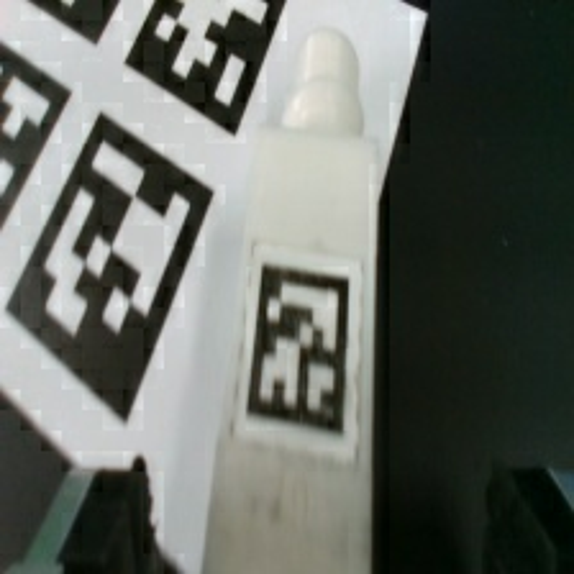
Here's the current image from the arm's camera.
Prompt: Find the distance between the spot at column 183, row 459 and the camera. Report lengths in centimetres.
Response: around 11.0cm

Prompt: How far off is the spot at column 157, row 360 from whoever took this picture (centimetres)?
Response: around 11.9cm

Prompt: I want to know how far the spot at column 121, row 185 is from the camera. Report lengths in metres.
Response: around 0.137m

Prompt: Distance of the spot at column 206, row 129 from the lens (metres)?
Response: around 0.142m

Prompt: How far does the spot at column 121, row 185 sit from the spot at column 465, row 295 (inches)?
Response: around 4.4in

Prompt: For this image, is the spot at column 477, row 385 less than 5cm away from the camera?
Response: nope

